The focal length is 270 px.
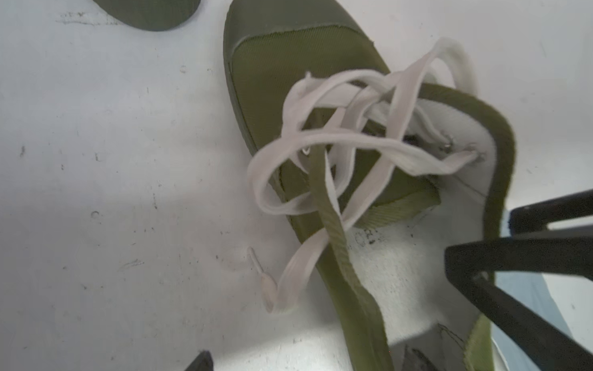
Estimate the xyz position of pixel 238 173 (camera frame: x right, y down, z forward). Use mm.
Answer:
(-36, -6, 166)

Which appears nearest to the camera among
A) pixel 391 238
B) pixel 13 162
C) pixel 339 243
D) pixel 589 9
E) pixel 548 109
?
pixel 339 243

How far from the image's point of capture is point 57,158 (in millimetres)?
139

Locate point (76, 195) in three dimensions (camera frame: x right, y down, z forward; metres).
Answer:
(-0.118, 0.005, 0.138)

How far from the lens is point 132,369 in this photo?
0.131 metres

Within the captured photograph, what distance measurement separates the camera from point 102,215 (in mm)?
140

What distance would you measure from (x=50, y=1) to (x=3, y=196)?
108mm

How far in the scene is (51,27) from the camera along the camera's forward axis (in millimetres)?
152

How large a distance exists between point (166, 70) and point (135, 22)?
27mm

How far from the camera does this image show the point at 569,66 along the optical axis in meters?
0.290

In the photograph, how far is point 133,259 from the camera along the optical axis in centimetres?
14.0

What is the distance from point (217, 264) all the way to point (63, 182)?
0.300 ft

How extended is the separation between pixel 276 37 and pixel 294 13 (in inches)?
0.83

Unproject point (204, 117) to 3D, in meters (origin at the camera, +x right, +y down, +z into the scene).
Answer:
(-0.058, -0.039, 0.167)

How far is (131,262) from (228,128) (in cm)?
9.1

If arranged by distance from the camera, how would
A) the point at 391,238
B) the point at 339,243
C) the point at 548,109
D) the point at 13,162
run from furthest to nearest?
the point at 548,109 → the point at 391,238 → the point at 13,162 → the point at 339,243

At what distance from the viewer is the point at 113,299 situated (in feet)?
0.441

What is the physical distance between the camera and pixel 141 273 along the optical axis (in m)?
0.140

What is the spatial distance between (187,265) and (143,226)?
3.1cm

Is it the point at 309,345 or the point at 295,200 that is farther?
the point at 309,345

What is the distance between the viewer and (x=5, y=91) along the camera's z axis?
0.139 metres

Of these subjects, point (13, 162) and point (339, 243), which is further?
point (13, 162)
